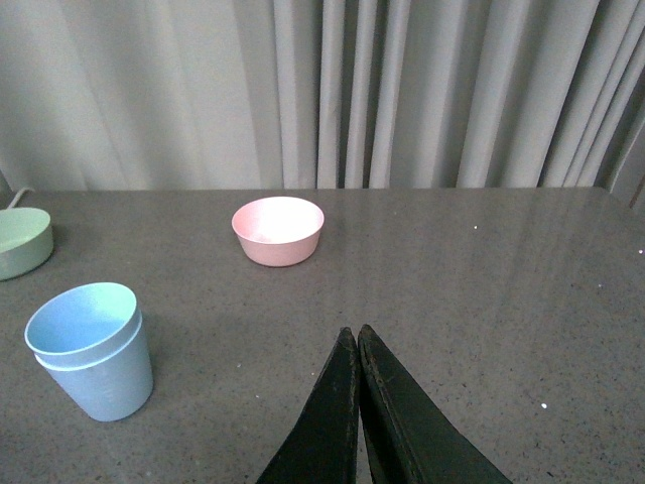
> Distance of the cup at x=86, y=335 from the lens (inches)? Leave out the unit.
13.2
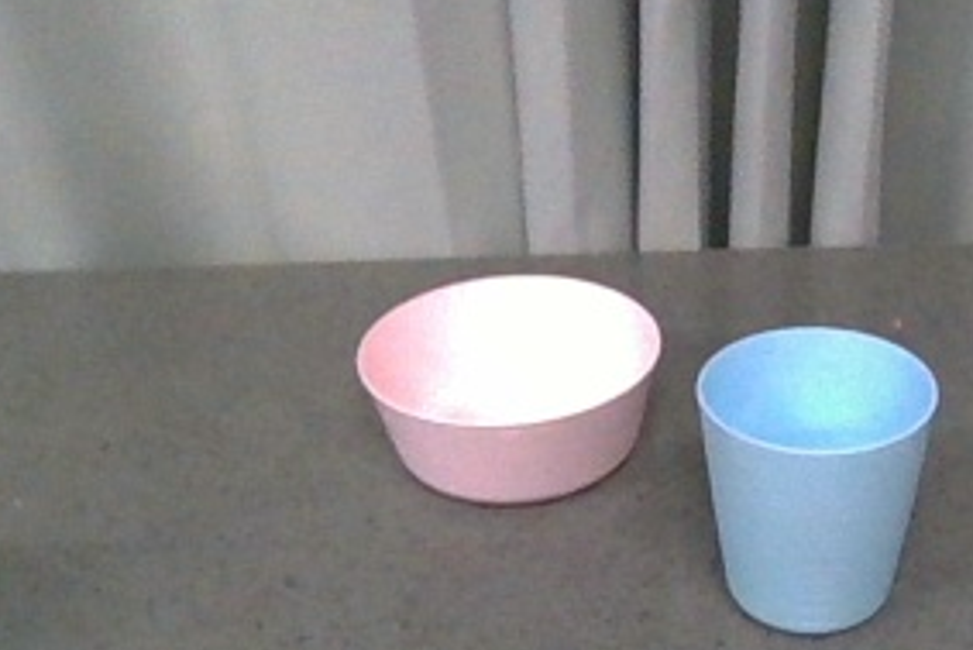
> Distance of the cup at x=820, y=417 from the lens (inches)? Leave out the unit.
18.5
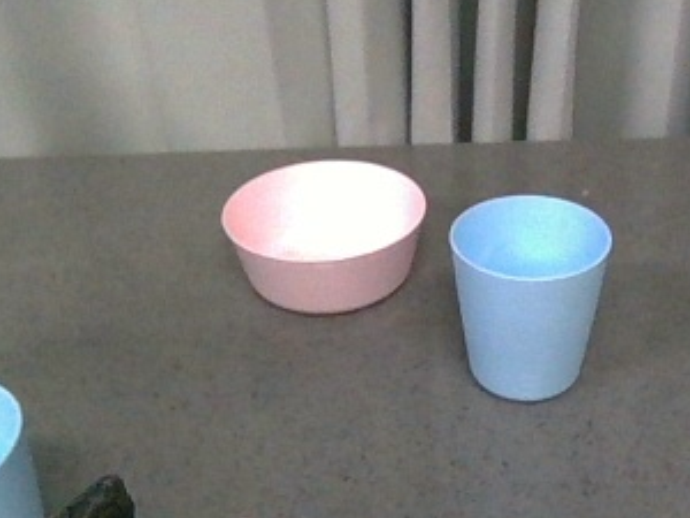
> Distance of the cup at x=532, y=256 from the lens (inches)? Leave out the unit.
18.4
